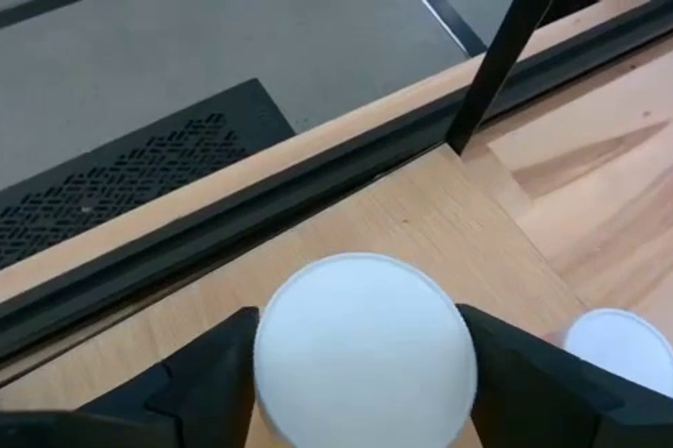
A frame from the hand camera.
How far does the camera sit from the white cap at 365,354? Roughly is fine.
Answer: 9 centimeters
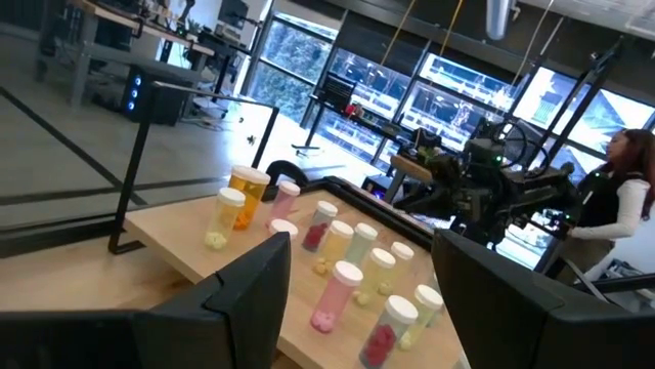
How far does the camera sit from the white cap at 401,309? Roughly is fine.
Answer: 27 centimeters
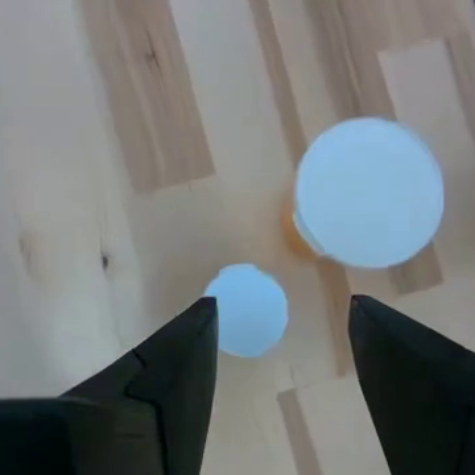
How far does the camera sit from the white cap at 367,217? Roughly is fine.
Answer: 13 centimeters
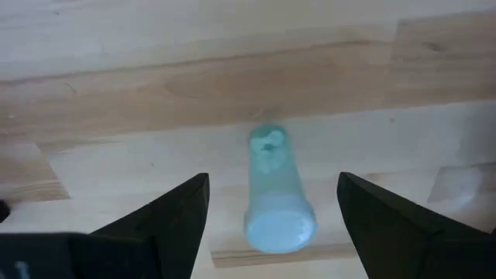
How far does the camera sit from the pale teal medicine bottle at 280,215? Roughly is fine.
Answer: 9 centimeters
